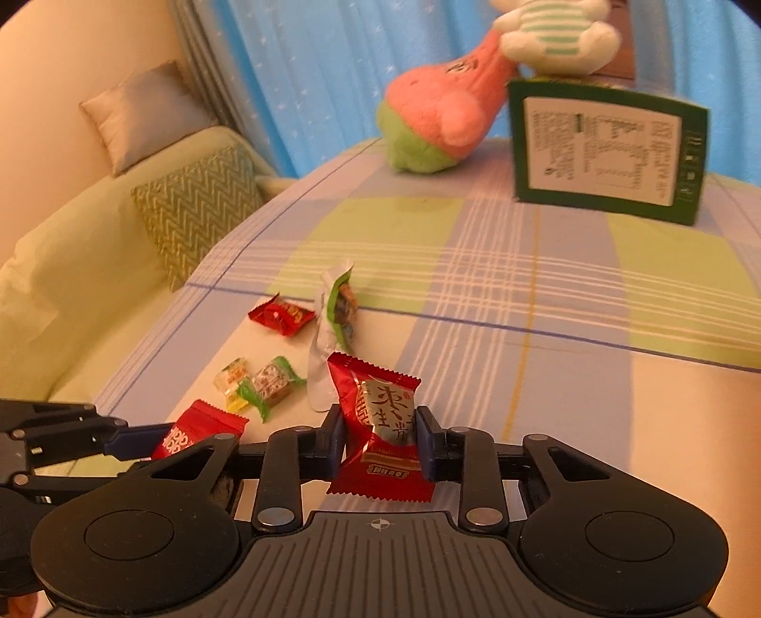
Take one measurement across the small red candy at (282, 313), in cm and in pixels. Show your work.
Real span ≈ 2.3 cm
Endpoints: (274, 329), (288, 302)
Span in pixels = √((288 - 274)² + (329 - 302)²) = 30 px
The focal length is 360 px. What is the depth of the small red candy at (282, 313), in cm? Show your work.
Distance from the camera = focal length × real span / span in pixels = 360 × 2.3 / 30 = 27.6 cm
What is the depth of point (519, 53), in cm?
23.3
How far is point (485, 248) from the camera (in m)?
0.281
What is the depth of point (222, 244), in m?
0.407
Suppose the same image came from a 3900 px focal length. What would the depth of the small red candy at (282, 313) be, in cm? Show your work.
Distance from the camera = focal length × real span / span in pixels = 3900 × 2.3 / 30 = 299.0 cm
